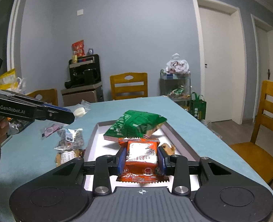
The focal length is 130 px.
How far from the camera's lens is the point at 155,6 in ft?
4.25

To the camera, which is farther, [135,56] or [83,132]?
[135,56]

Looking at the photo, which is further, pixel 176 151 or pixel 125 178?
pixel 176 151

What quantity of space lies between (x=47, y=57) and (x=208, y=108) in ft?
7.80

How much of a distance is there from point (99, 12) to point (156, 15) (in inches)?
28.04

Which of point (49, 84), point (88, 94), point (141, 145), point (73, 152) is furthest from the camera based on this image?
point (49, 84)

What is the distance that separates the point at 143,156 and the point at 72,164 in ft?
0.24

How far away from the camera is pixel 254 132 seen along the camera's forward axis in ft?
2.21

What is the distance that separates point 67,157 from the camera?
233mm

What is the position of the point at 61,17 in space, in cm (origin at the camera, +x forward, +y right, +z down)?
(126.9, -102.6, -128.4)

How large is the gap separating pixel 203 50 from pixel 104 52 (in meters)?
1.25

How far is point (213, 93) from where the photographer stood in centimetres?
175.4

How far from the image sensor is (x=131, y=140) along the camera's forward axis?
153 millimetres

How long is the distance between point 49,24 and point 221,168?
2089mm

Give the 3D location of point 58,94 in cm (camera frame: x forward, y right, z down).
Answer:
(158.8, -104.9, -23.2)

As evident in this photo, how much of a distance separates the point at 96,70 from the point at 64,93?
43.6cm

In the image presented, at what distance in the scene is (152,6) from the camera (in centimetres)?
129.3

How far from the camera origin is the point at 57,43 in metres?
1.39

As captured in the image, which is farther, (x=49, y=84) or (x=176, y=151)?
(x=49, y=84)

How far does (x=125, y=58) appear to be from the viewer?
1.51 m

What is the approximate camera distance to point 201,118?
158.7cm

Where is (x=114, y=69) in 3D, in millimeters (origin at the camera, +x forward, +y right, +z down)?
(1540, -264, -500)

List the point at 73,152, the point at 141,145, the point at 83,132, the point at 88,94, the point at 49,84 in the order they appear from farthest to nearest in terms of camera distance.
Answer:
1. the point at 49,84
2. the point at 88,94
3. the point at 83,132
4. the point at 73,152
5. the point at 141,145
